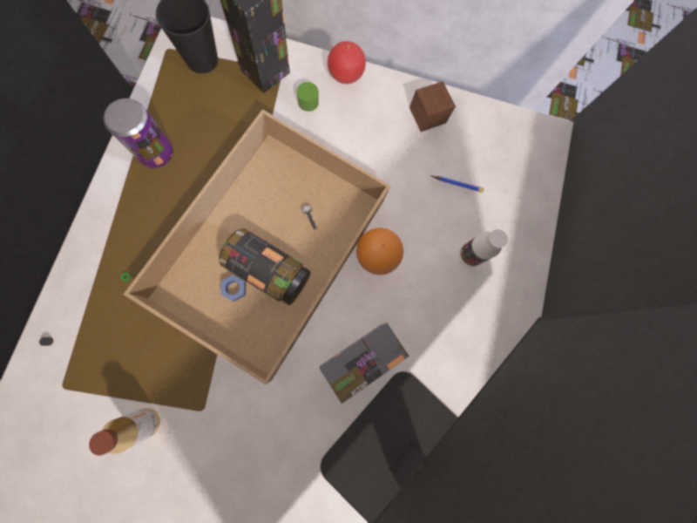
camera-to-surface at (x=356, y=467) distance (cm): 63.4
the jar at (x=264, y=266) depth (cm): 62.3
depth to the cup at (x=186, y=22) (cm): 72.6
